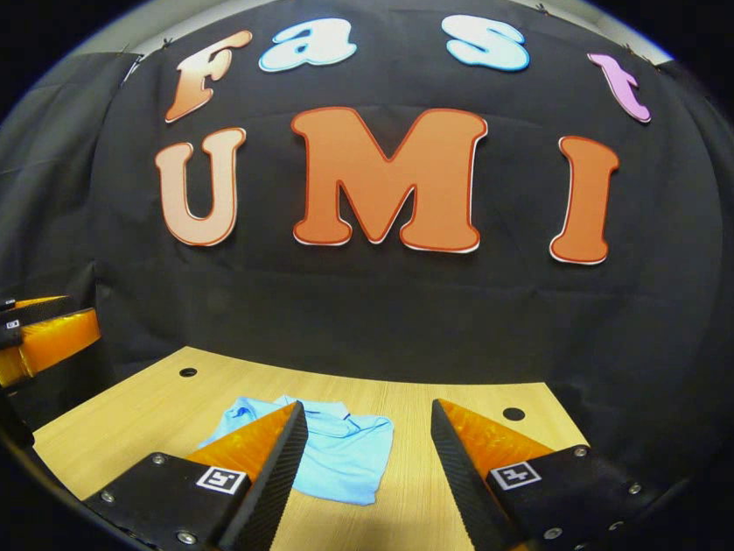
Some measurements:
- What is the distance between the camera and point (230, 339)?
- 66.3 cm
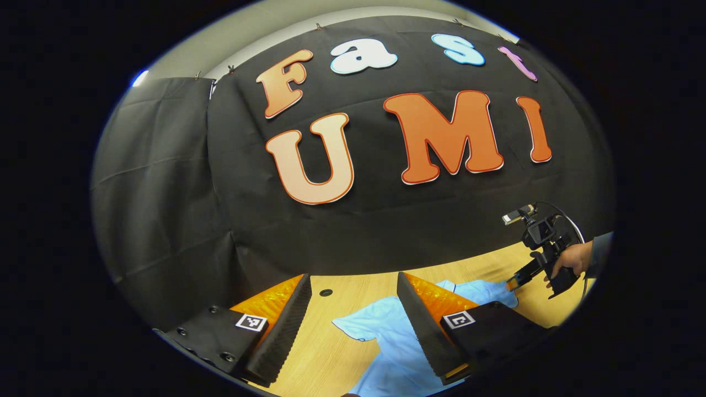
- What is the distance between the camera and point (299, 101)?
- 50.7 cm
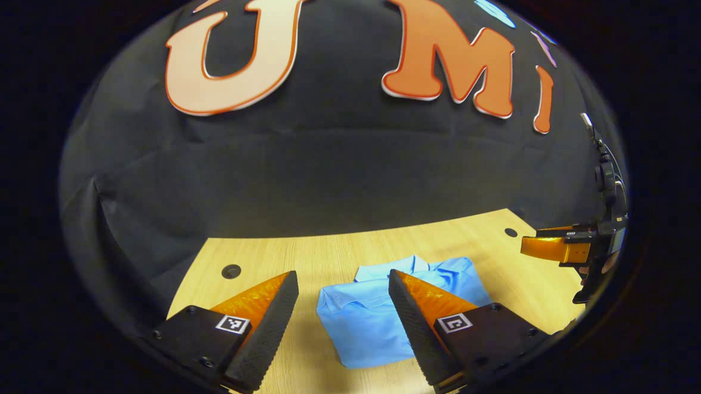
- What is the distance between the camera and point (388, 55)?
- 23.5 cm
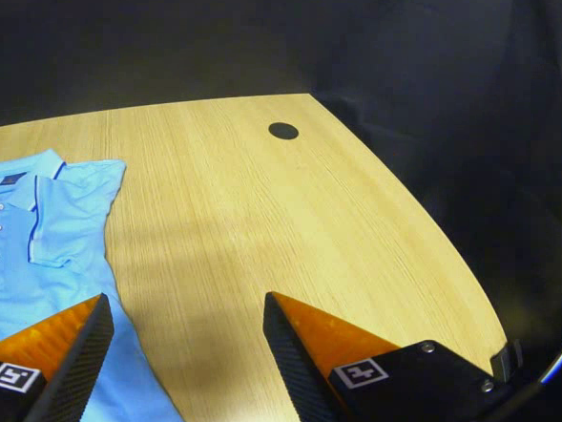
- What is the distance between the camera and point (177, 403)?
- 19.5 cm
